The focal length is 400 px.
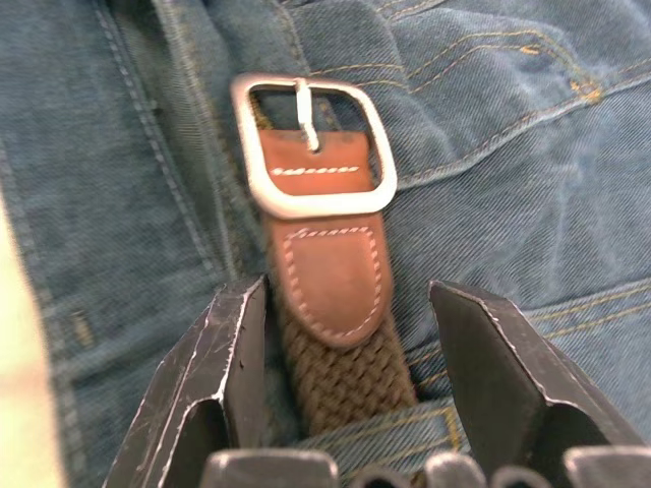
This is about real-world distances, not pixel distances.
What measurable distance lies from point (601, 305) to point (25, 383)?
0.553ft

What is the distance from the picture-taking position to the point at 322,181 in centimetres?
10.6

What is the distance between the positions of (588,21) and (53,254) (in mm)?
222

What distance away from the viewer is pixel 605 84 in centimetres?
16.3

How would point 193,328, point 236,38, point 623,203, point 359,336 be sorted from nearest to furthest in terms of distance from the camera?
1. point 193,328
2. point 359,336
3. point 236,38
4. point 623,203

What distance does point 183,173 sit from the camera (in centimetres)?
11.2

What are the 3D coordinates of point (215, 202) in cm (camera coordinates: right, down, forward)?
(-3.0, -1.1, 10.8)

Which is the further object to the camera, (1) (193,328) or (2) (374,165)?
(2) (374,165)

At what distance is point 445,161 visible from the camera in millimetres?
130

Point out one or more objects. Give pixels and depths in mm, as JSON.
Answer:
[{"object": "silver buckle", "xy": [310, 147], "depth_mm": 107}]

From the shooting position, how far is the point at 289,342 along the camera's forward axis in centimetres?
9.6

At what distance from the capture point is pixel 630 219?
0.149 m

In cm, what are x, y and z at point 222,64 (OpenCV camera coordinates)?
(-3.0, -5.2, 11.7)

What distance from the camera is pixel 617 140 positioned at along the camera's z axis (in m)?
0.158

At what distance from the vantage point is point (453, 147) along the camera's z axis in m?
0.132

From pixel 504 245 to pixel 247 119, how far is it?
0.087 metres

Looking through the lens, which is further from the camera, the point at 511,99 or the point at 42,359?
the point at 511,99
